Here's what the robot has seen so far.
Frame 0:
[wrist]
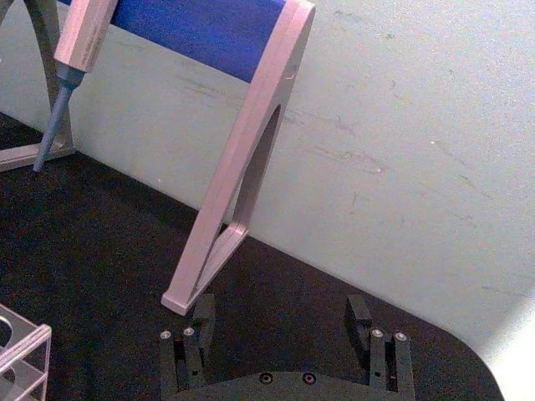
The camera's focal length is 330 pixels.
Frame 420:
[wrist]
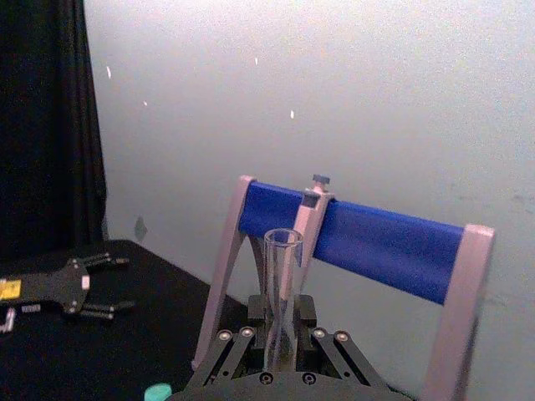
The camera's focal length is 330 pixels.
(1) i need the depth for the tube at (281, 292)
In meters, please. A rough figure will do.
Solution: 0.15
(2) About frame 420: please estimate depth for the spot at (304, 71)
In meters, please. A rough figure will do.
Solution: 0.48
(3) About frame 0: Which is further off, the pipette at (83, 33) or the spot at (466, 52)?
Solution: spot at (466, 52)
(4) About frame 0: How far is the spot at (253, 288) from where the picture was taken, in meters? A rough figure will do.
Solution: 0.36
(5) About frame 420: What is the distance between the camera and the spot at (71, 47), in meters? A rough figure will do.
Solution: 0.88
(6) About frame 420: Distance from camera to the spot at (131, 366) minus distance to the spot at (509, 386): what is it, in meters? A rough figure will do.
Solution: 0.09
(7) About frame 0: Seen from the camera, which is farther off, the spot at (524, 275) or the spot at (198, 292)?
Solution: spot at (524, 275)
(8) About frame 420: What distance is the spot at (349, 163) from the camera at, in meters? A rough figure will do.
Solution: 0.46
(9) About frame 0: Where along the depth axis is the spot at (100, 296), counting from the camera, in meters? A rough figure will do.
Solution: 0.28
